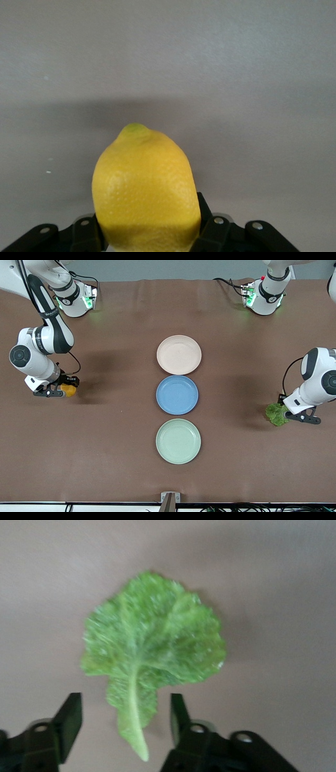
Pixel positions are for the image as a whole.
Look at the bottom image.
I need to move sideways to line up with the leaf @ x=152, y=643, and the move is 20 mm right.
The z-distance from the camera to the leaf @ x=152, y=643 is 220 mm.
